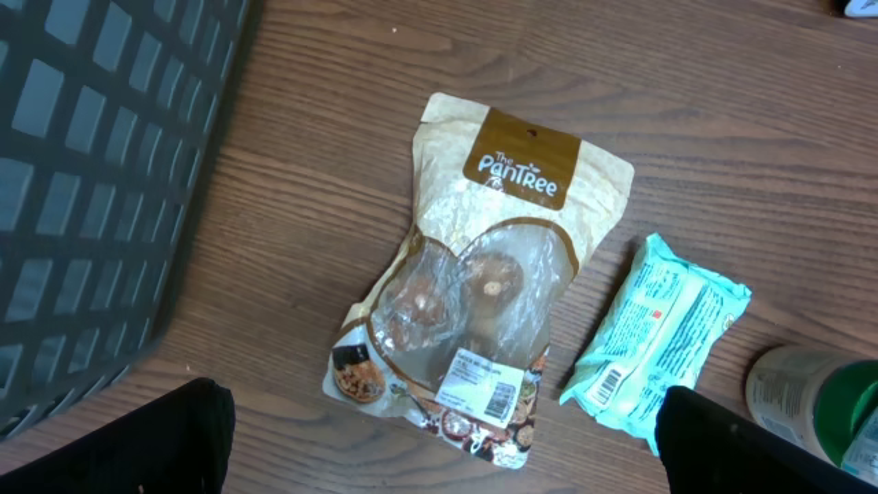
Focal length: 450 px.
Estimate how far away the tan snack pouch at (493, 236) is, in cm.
30.2
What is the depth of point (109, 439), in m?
0.066
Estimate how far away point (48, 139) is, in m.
0.163
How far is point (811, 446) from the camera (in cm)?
24.9
